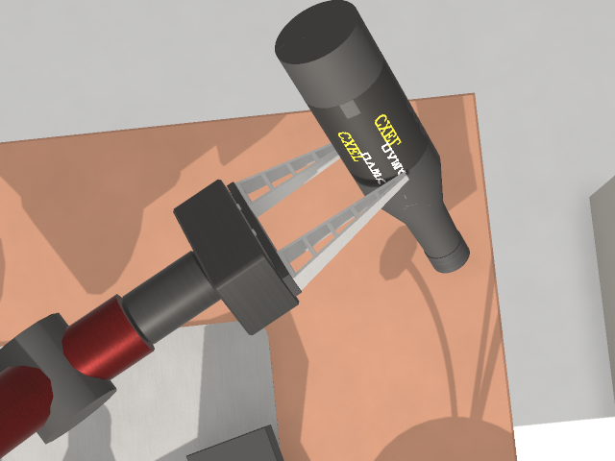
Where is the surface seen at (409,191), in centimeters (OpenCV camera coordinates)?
(7.0, -2.7, 99.6)

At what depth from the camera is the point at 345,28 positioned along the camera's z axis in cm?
92.5

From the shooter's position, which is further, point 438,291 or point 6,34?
point 6,34

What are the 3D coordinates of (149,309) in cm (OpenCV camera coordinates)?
(-10.8, 5.4, 99.2)

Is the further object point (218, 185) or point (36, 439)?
point (36, 439)

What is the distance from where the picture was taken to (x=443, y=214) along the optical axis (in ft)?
3.42

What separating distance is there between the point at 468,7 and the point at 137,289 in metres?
1.11

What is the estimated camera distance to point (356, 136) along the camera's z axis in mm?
961

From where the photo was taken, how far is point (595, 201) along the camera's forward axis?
192.1 centimetres

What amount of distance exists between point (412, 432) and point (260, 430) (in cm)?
13.2

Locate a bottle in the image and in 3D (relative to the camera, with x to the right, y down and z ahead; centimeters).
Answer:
(370, 121), at (4.1, -7.2, 95.3)

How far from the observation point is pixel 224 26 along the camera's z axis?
2.01 metres

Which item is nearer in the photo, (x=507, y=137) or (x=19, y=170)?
(x=19, y=170)

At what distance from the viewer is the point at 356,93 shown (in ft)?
3.08

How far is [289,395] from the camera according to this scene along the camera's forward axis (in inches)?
43.48

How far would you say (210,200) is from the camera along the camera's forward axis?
101.9cm

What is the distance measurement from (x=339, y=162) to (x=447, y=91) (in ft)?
2.92

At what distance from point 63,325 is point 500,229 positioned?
1048 millimetres
